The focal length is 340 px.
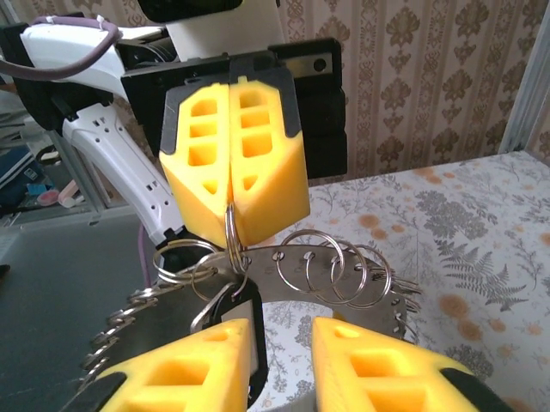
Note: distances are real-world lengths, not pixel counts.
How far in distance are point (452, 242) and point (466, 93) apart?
0.386 metres

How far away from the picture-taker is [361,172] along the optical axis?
2.785 ft

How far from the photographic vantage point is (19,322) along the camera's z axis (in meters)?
0.545

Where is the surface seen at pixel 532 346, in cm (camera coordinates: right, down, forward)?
(32.8, 18.1, 42.7)

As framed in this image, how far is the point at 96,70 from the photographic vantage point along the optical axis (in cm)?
31.7

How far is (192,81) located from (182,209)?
0.062 meters

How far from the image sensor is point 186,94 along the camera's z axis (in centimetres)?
13.3

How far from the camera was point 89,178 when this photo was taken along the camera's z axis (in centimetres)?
73.3

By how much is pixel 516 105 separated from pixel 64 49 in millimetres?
907

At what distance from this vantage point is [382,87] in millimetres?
722

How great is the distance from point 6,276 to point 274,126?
2.453 ft

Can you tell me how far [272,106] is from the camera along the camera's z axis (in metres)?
0.124

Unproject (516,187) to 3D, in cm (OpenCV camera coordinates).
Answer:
(49.0, -3.7, 68.2)

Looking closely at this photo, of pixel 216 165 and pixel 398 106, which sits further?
pixel 398 106

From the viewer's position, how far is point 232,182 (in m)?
0.107

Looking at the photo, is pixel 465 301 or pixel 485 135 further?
pixel 485 135

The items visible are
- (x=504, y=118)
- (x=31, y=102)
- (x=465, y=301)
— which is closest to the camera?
(x=31, y=102)
